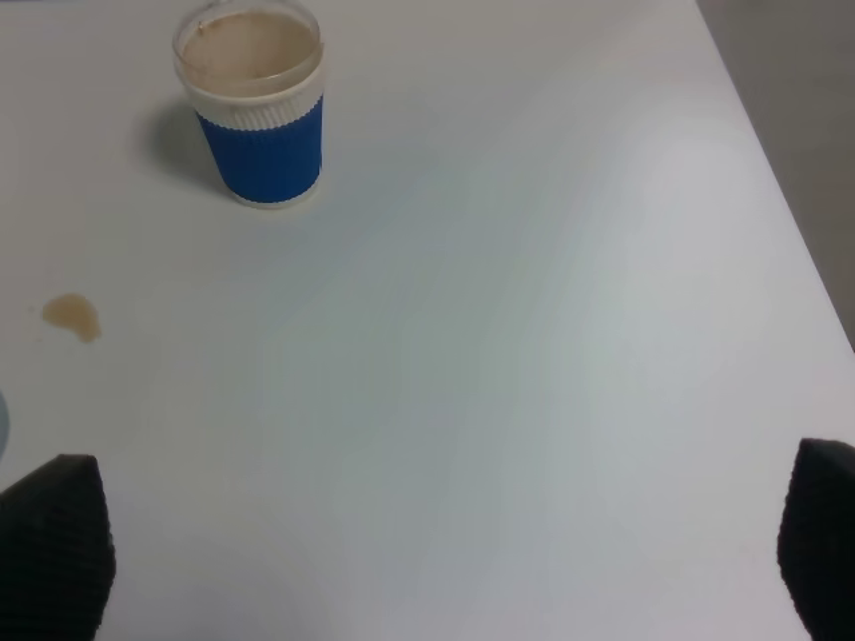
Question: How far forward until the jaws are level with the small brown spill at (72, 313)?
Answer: around 284 mm

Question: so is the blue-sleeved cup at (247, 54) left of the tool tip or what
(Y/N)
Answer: Y

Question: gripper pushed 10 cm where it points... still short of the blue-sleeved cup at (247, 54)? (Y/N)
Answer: Y

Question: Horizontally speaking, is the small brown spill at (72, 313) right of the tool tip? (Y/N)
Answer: N

